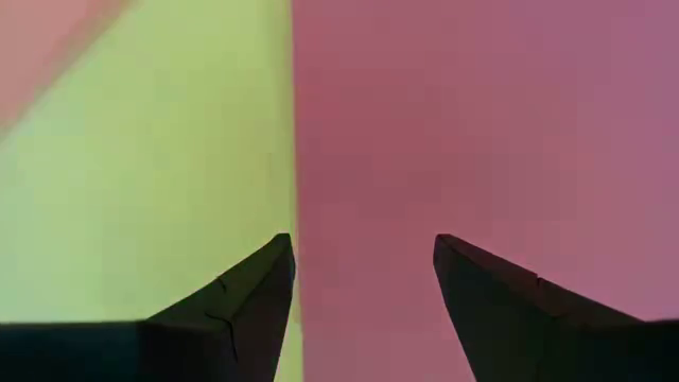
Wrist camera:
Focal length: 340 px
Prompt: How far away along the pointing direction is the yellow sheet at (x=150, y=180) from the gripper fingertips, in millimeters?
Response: 23 millimeters.

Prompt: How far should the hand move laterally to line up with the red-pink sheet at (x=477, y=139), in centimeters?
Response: Looks like 4.3 centimeters to the right.

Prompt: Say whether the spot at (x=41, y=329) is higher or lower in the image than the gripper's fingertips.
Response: In the image, the spot at (x=41, y=329) appears lower than the gripper's fingertips.

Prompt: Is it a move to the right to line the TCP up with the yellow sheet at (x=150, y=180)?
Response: no

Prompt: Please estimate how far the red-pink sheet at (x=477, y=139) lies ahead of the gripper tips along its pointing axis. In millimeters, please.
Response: Still 33 millimeters.

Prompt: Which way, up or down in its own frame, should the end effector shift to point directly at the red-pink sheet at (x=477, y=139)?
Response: The gripper should go up.

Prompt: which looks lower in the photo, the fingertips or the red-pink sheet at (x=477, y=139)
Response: The fingertips are lower in the photo.

